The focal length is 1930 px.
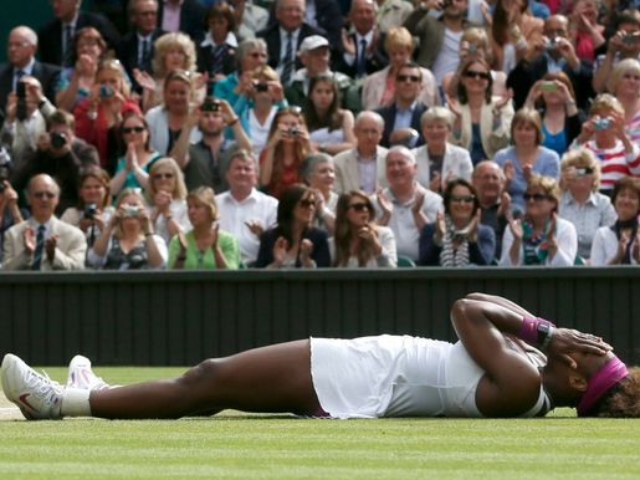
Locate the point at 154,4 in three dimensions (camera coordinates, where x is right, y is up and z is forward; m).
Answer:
(-1.80, 2.56, 20.97)

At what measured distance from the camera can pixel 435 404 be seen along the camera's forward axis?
388 inches

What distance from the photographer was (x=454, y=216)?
55.8 feet

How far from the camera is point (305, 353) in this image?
9.60m

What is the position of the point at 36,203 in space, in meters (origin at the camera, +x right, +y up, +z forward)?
(-2.57, 0.33, 17.52)

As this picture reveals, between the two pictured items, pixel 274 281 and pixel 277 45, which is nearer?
pixel 274 281

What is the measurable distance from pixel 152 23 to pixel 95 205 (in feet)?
12.3

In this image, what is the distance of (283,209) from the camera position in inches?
671

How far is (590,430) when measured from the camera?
9.14 meters

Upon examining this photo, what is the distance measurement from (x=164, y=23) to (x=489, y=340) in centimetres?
1286

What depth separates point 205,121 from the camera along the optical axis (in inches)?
737

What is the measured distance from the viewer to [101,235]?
58.1ft

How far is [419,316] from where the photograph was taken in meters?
17.1

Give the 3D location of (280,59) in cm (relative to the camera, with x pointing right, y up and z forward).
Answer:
(-43, 194, 2070)

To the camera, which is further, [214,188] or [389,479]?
[214,188]

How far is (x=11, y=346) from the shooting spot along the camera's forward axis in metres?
17.7

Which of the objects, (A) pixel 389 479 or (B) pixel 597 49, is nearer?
(A) pixel 389 479

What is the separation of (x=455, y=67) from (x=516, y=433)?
457 inches

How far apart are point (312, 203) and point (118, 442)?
8.37 metres

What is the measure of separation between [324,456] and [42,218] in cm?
1006

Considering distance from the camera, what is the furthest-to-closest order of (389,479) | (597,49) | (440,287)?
(597,49), (440,287), (389,479)

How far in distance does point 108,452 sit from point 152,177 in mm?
9750

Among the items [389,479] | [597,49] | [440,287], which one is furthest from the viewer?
[597,49]
